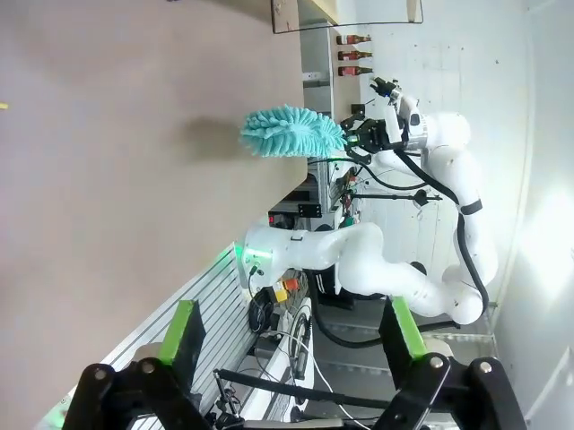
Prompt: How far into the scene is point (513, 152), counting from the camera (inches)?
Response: 110.9 inches

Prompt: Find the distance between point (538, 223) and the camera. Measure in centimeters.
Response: 265.1 centimeters

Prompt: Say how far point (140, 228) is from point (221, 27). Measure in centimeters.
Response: 38.5 centimeters

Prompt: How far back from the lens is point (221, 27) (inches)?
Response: 20.0 inches

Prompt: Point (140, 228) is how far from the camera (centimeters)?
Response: 38.7 centimeters

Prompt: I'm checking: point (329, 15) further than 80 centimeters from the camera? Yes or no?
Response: no

